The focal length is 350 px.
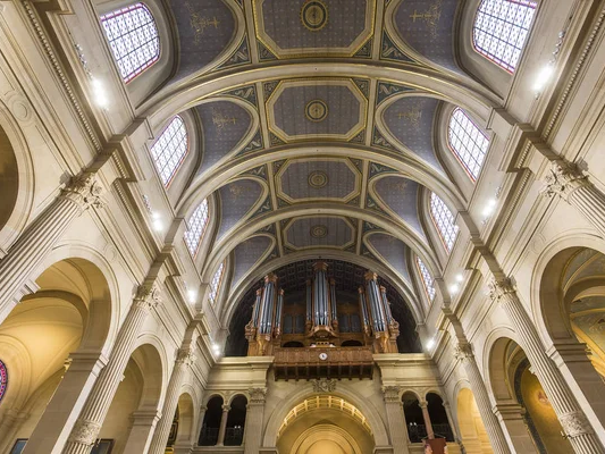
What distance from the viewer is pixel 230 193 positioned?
54.0 ft

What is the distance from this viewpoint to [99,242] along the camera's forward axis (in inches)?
329

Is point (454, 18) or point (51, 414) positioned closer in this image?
point (51, 414)

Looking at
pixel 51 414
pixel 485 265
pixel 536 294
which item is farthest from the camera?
pixel 485 265

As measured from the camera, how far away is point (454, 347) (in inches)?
503

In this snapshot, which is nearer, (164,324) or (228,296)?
(164,324)

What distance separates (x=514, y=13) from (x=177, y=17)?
9499 millimetres

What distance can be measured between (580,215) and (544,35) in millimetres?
3945

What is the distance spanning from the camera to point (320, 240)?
2059 cm

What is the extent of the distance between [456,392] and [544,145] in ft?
33.6

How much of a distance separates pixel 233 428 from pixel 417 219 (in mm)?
12538

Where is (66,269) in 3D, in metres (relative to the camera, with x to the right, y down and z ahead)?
(-6.36, 1.15, 9.67)

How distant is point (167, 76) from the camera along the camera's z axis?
11204 mm

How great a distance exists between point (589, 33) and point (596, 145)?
79.8 inches

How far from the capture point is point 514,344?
1112 cm

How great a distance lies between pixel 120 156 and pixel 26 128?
2060 mm

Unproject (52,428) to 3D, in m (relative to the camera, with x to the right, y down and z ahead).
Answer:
(-4.77, 3.85, 6.86)

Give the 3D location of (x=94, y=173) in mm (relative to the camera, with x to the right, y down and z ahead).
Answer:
(-4482, -1165, 7732)

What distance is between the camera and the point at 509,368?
11550 mm

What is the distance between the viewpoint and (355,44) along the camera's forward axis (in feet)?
37.7

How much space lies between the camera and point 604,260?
936 centimetres

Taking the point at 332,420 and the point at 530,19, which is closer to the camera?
the point at 530,19

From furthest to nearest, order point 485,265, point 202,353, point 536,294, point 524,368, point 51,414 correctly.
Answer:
1. point 202,353
2. point 524,368
3. point 485,265
4. point 536,294
5. point 51,414
